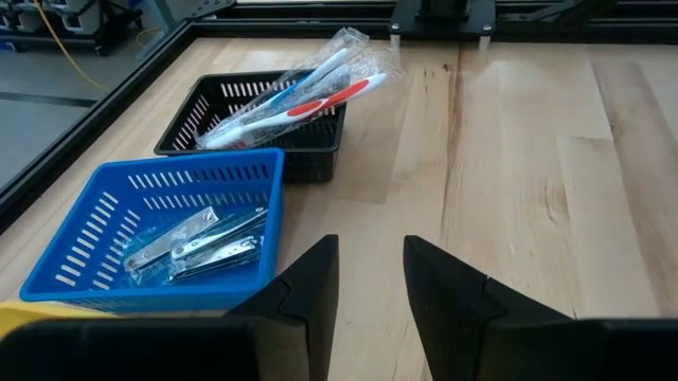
Measured from the camera, the farther of point <154, 141> and the blue bin at <139, 229> is point <154, 141>.
Of point <577, 300> and point <82, 69>, the one with the larger depth is point <82, 69>.
A straight line from the blue bin at <139, 229> to point <313, 179> would be 155 mm long.
Along the camera's viewing axis, point <659, 40> is 377 mm out.
Point <154, 141> and point <659, 40> sit about 570 mm from each other.
